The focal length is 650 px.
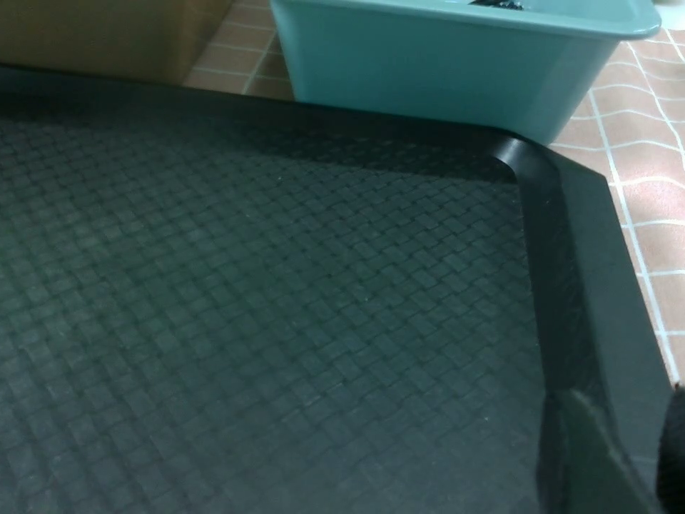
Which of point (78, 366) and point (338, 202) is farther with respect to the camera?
point (338, 202)

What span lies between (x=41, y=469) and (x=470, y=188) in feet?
0.826

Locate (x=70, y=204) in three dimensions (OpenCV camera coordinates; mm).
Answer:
(-136, -26, 338)

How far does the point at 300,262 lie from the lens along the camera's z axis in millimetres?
317

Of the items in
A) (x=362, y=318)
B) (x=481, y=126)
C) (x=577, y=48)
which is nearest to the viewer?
(x=362, y=318)

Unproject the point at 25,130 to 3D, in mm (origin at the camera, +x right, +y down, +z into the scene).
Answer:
(-178, -71, 383)

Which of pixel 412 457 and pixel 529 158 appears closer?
pixel 412 457

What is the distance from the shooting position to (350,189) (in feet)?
1.192

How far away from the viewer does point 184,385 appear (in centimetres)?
26.1

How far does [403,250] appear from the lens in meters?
0.328

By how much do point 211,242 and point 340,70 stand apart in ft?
0.439

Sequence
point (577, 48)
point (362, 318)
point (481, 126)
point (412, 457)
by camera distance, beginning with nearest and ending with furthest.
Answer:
point (412, 457), point (362, 318), point (577, 48), point (481, 126)

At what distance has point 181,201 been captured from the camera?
34.6 centimetres

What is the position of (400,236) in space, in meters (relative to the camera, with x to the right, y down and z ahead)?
(0.030, -0.011, 0.337)

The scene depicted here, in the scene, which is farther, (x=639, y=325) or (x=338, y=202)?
(x=338, y=202)

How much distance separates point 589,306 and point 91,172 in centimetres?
26.3

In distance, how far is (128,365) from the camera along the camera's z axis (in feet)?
0.876

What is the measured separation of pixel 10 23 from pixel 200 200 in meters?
0.162

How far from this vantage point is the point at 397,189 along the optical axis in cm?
36.6

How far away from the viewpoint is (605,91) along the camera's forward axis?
474mm

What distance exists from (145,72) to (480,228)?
8.99 inches

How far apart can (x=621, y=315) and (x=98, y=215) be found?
0.252 meters

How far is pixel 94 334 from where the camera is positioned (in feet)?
0.912
